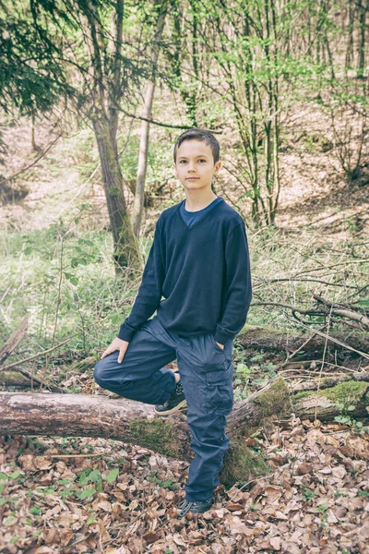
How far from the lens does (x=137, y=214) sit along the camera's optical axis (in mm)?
8086

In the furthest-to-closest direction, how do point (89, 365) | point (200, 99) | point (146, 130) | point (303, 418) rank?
point (200, 99)
point (146, 130)
point (89, 365)
point (303, 418)

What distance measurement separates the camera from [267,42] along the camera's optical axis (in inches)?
295

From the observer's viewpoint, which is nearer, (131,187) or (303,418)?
(303,418)

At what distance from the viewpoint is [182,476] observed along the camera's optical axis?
315 centimetres

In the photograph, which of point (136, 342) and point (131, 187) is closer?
point (136, 342)

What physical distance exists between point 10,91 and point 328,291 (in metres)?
4.14

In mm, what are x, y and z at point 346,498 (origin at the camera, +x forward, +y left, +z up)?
(2771, -999, -1363)

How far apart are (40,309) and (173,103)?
6147 mm

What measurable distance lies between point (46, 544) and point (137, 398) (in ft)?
3.09

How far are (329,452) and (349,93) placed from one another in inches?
318

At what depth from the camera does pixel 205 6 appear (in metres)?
7.95

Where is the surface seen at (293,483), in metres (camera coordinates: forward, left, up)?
(3.00, -0.73, -1.38)

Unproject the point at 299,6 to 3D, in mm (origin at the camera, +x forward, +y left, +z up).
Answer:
(8344, -2133, 5010)

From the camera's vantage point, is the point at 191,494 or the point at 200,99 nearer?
the point at 191,494

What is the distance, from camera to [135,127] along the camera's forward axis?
10797 mm

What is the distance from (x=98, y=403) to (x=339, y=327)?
2523 millimetres

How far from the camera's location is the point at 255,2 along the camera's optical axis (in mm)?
8180

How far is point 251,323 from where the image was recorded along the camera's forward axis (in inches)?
206

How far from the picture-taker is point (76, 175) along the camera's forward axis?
12.3 m

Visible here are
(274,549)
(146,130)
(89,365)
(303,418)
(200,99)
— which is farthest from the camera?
(200,99)

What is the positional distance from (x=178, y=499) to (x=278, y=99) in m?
8.72

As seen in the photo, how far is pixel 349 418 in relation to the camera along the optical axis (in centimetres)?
346
